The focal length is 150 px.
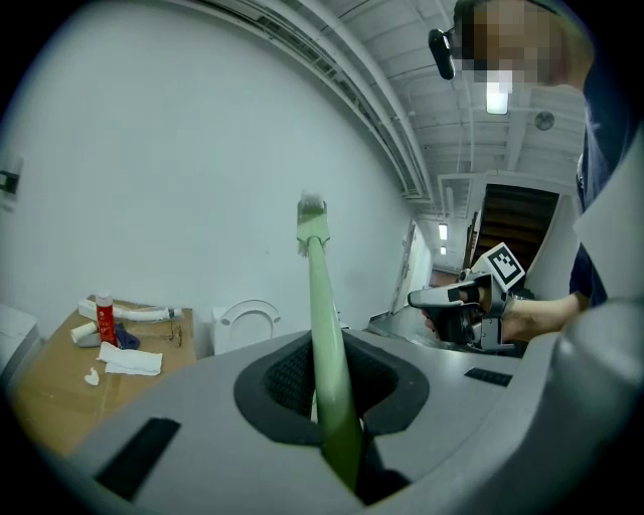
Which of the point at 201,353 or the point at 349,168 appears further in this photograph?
the point at 349,168

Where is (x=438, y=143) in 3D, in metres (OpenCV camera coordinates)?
(1.414, -1.390, 1.334)

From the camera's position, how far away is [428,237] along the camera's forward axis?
4.038m

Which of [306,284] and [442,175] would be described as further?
[442,175]

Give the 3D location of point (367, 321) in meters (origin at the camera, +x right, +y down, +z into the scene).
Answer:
(0.676, 0.975, 2.130)

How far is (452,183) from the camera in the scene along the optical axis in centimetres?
180.4

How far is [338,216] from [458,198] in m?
2.507

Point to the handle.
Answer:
(325, 323)

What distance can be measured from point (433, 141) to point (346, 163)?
4.147 feet

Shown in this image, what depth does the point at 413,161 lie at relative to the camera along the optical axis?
4.952ft

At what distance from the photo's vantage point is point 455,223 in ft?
9.457

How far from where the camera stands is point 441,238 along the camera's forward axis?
369.8 centimetres

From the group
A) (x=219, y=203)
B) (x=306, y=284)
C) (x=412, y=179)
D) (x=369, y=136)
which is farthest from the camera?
(x=412, y=179)

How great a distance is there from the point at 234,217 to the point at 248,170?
274mm

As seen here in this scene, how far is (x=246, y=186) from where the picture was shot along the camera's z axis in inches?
29.10

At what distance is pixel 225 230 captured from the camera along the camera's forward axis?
0.714 metres

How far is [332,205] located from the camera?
1.222m

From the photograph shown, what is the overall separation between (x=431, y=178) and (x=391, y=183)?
756 mm
